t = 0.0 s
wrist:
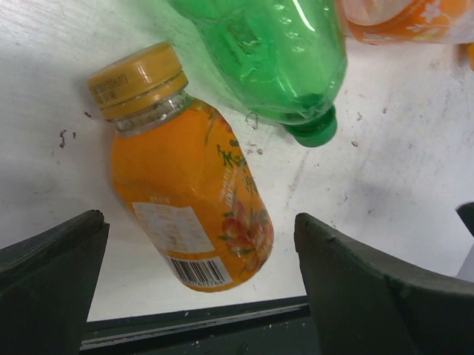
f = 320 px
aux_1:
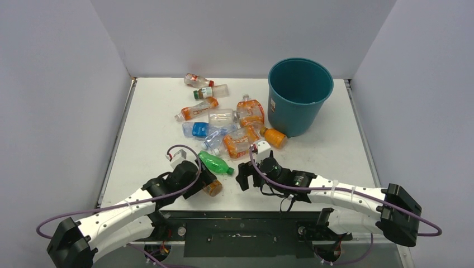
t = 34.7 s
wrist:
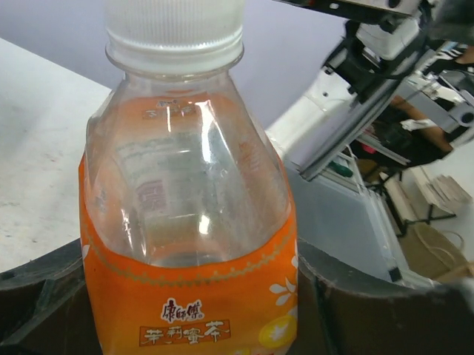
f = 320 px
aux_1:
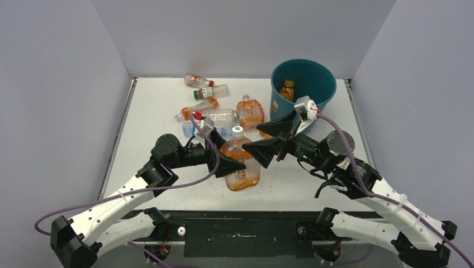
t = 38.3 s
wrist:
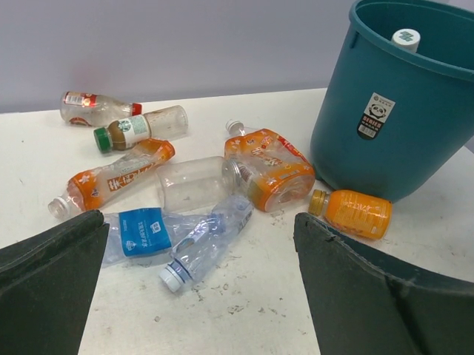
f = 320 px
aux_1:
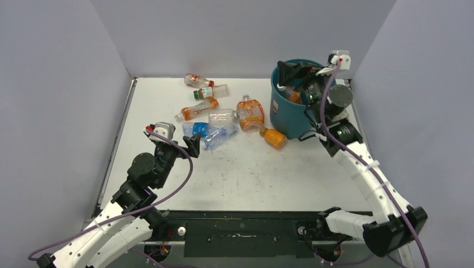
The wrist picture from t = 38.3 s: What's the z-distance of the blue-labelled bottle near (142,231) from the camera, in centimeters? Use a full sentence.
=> The photo places the blue-labelled bottle near (142,231) at a depth of 43.1 centimetres.
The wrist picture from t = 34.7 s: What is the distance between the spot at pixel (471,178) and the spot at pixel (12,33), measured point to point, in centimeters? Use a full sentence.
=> A straight line from the spot at pixel (471,178) to the spot at pixel (12,33) would be 256.0 centimetres long.
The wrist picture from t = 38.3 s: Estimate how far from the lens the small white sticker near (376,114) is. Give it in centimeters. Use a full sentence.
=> Along the camera's viewing axis, the small white sticker near (376,114) is 44.3 centimetres out.
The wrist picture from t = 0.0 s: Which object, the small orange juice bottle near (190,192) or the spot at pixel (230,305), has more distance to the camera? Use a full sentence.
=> In terms of distance to the camera, between the small orange juice bottle near (190,192) and the spot at pixel (230,305) the larger belongs to the spot at pixel (230,305).
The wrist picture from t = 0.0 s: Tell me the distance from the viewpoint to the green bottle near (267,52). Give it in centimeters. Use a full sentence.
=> Measured from the camera, the green bottle near (267,52) is 14.3 centimetres away.
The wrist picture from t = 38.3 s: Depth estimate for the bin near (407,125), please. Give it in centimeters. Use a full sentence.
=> The camera sees the bin near (407,125) at a depth of 43.1 centimetres.
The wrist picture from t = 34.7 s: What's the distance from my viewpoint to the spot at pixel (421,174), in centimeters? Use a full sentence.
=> Along the camera's viewing axis, the spot at pixel (421,174) is 238.9 centimetres out.
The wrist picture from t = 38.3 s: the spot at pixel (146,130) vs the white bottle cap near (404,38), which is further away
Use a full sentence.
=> Comparing the white bottle cap near (404,38) and the spot at pixel (146,130), the more distant object is the spot at pixel (146,130).
